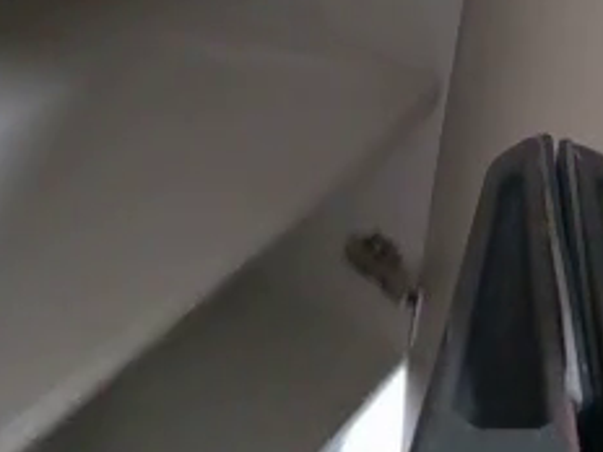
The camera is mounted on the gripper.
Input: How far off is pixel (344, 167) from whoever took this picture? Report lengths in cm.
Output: 47cm.
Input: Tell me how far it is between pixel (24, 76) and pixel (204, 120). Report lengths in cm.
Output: 10cm.
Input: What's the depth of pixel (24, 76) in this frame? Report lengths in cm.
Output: 51cm.
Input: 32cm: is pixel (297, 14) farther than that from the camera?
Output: Yes.
